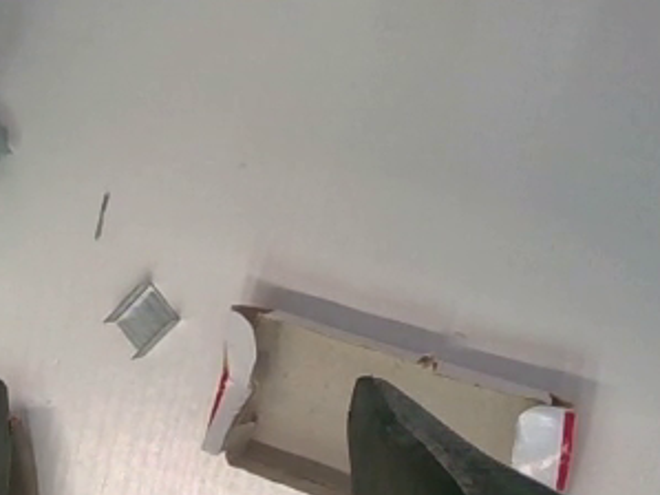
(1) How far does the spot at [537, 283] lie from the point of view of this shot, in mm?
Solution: 209 mm from the camera.
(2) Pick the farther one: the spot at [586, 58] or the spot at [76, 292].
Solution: I think the spot at [76, 292].
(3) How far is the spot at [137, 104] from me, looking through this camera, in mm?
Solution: Somewhere near 242 mm.
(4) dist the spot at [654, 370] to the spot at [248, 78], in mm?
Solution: approx 111 mm
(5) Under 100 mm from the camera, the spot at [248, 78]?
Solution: no
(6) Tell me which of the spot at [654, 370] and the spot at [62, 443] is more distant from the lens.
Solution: That's the spot at [62, 443].
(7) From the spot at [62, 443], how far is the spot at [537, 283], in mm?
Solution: Straight line: 132 mm.
